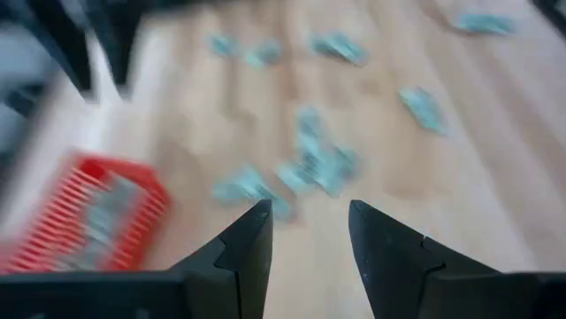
(1) I need to point straight at the red latticed basket near (69, 243). How much left/right, how much up/down? No need to be exact.
Solution: Roughly 247 mm to the left and 133 mm down.
(2) What's the approach-axis offset to the red latticed basket near (69, 243) from the fingertips? No need to be exact.
Solution: Roughly 163 mm ahead of the tips.
